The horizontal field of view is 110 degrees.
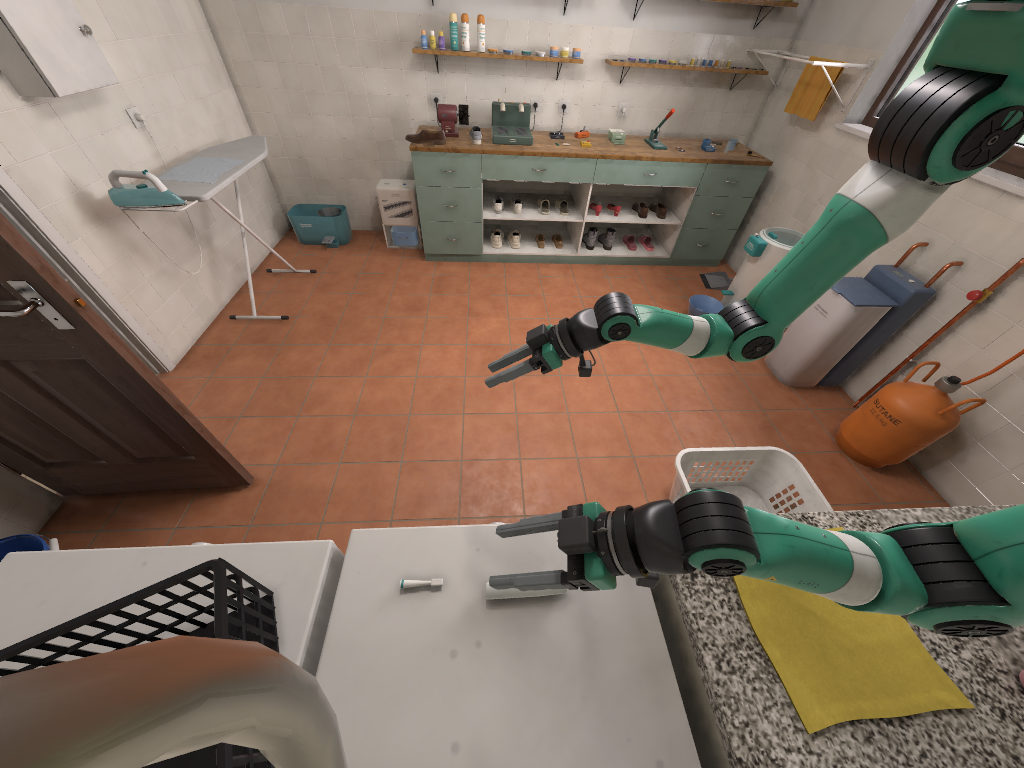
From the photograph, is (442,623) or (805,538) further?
(442,623)

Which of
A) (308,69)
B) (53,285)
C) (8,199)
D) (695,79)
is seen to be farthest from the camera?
(695,79)

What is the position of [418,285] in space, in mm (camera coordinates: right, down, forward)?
(-756, -796, 2908)

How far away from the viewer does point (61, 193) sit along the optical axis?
5.222ft

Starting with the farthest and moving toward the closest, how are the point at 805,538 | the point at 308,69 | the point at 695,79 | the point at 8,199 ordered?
1. the point at 695,79
2. the point at 308,69
3. the point at 8,199
4. the point at 805,538

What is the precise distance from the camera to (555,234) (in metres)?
3.339

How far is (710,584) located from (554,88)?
3430mm

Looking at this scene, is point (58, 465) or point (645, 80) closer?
point (58, 465)

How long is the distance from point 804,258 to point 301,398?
225.1cm

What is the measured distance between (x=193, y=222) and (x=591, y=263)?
2941mm

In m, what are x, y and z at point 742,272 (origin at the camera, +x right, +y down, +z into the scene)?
(1.650, -0.798, 2.575)

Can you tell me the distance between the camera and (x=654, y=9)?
2.523 m

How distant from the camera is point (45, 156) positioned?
153.4 centimetres

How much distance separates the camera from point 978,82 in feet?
1.180

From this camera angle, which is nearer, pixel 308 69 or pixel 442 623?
pixel 442 623

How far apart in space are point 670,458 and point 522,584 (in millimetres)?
1722

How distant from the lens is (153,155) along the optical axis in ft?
6.687

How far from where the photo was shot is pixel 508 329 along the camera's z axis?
2581 millimetres

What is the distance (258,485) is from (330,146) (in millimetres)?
2806

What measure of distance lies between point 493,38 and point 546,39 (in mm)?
383

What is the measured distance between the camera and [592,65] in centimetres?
272.2

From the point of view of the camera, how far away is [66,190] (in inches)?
63.41

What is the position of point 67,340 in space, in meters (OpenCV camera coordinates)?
(-1.270, -0.124, 1.028)
